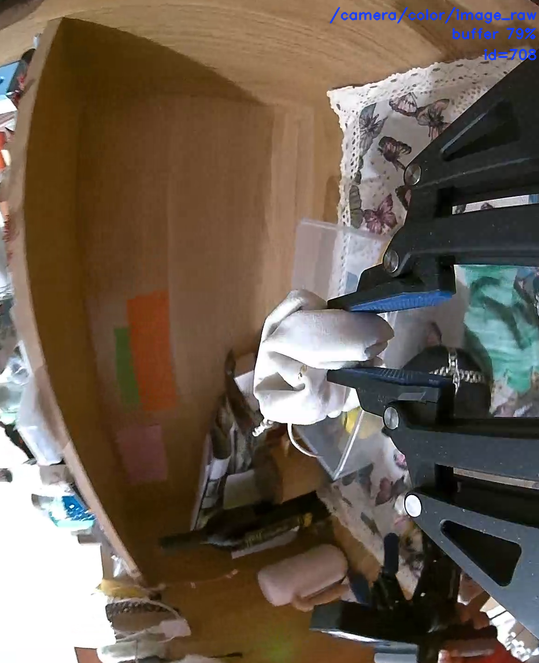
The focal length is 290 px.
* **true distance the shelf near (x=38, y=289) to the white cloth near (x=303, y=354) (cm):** 21.4
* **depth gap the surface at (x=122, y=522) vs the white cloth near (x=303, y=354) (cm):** 20.4
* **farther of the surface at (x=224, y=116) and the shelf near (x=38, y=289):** surface at (x=224, y=116)
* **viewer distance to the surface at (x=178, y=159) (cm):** 34.7
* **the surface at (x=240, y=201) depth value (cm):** 41.2
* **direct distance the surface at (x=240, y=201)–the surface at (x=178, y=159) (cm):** 11.9
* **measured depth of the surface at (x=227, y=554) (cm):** 42.2
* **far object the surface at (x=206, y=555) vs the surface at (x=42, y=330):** surface at (x=206, y=555)
